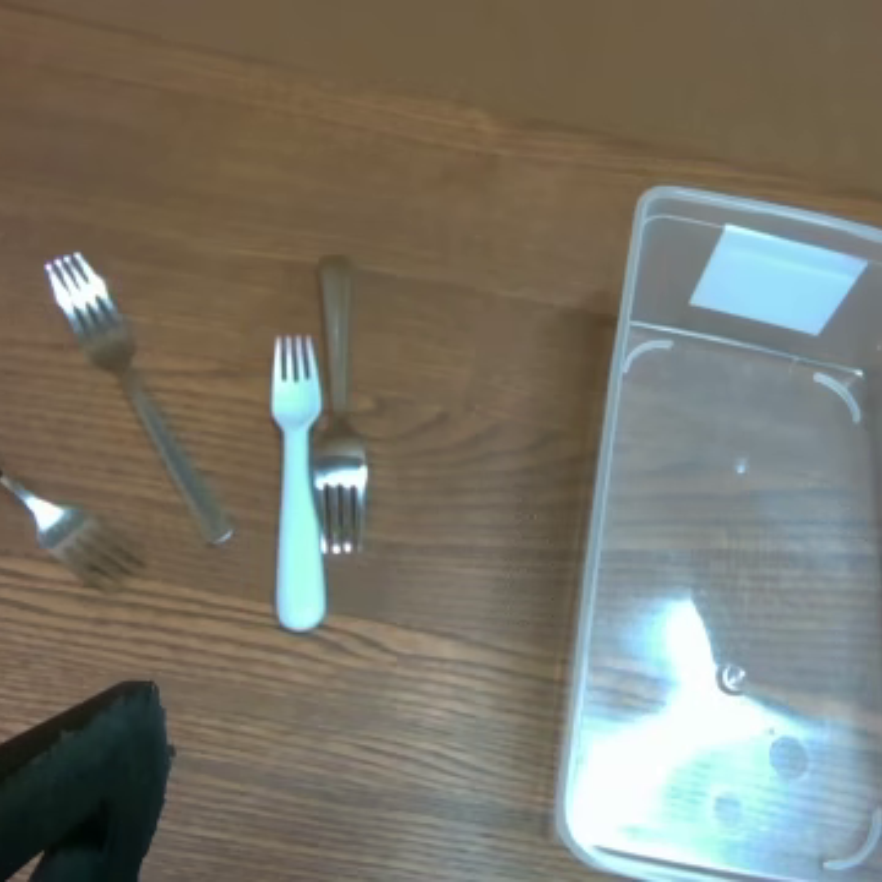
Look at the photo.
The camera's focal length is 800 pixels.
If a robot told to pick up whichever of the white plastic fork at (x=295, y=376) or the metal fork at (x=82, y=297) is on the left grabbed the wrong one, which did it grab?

the white plastic fork

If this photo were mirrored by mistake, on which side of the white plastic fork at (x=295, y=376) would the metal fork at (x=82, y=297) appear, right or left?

right

